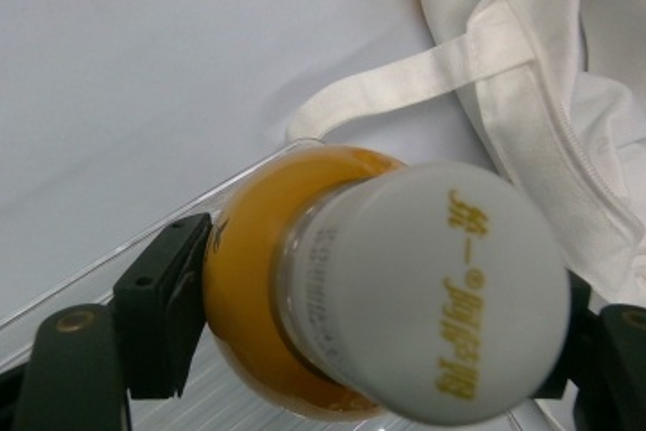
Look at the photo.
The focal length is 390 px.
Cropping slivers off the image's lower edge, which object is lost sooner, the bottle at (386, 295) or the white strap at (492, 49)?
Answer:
The bottle
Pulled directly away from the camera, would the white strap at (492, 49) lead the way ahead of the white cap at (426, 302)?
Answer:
Yes
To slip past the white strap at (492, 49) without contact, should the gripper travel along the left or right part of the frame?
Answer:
Left
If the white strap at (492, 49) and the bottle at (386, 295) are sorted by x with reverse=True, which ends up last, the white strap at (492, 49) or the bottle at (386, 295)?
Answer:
The bottle
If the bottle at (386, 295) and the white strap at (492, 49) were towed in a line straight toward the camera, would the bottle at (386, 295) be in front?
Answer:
Yes
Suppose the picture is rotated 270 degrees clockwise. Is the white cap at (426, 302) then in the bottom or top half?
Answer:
Top
